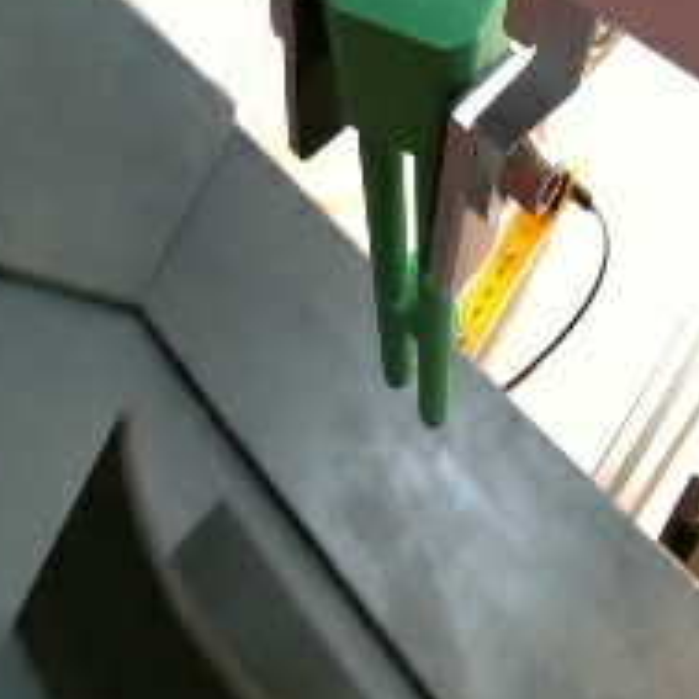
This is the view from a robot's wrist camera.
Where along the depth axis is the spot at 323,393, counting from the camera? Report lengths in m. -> That's 0.480 metres.
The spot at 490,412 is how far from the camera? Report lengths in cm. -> 49.8 centimetres from the camera.
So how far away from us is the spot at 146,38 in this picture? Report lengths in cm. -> Roughly 51.3 centimetres.
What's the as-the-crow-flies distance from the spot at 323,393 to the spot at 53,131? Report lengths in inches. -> I get 10.0 inches.
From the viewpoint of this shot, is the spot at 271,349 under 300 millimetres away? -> No.
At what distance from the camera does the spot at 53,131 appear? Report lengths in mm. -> The depth is 419 millimetres.
